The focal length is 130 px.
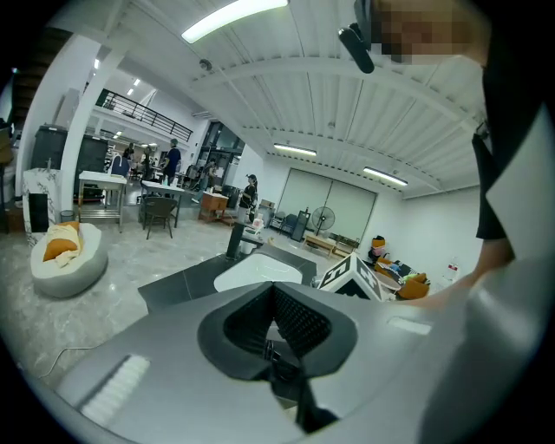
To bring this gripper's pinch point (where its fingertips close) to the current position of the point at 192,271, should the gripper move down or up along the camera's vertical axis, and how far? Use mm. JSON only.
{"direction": "down", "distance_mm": 135}

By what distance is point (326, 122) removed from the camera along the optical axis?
2212 mm

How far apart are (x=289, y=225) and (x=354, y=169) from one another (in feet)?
10.009

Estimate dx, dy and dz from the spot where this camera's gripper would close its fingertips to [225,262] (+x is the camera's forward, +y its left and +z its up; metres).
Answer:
(0.444, 0.233, -0.138)

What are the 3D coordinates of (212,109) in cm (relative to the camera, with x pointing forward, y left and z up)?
(227.1, 143.3, 252.9)

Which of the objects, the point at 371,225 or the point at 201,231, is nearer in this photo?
the point at 201,231

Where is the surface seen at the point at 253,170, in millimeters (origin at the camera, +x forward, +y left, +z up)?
(5050, 857, 2019)

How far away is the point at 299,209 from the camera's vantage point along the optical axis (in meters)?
4.875

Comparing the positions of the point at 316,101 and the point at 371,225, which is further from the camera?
the point at 371,225

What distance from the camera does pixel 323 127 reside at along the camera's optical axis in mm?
2401

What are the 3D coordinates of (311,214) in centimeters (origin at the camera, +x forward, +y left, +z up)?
(472.7, -137.1, 20.5)

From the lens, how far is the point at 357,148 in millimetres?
2543

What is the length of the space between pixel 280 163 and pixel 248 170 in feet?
4.383

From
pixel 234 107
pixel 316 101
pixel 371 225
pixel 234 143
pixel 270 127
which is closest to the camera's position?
pixel 316 101

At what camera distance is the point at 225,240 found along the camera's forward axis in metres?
2.734

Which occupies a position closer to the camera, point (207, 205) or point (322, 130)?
point (322, 130)

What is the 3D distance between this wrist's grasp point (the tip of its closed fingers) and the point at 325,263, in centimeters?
359.9

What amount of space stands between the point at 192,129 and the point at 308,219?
24.816ft

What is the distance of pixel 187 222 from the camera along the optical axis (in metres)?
2.837

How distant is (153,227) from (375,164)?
544.3 centimetres

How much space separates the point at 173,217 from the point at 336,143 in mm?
4050

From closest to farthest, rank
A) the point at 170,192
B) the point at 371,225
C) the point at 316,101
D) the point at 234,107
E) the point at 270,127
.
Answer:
the point at 316,101, the point at 170,192, the point at 234,107, the point at 270,127, the point at 371,225

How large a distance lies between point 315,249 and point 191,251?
11.981 ft

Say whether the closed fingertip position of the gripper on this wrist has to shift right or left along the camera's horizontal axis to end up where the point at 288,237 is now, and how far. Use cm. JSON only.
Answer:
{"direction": "right", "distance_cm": 48.2}

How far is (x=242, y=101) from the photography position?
2.201 m

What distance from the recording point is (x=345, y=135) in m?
2.366

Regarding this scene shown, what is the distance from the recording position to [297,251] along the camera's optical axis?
3551 millimetres
